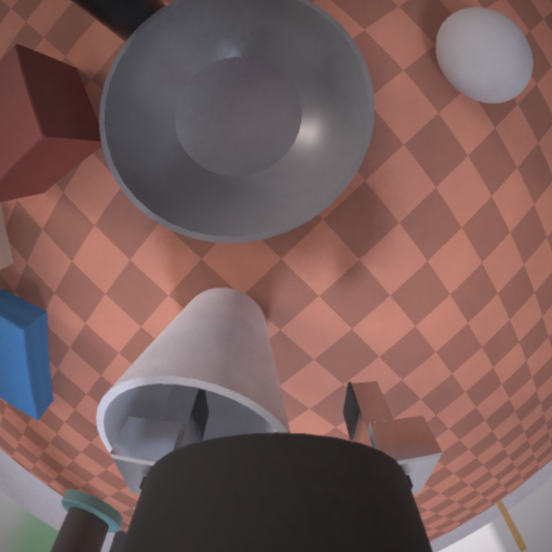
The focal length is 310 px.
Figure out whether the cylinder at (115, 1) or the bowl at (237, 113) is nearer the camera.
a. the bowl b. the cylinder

b

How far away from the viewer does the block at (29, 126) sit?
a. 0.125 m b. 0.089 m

b

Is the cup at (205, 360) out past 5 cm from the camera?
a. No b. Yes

b

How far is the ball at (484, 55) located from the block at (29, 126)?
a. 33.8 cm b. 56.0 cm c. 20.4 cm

c

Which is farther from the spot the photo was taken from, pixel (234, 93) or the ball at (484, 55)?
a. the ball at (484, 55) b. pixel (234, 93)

b

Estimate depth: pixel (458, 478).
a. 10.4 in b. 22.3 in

a

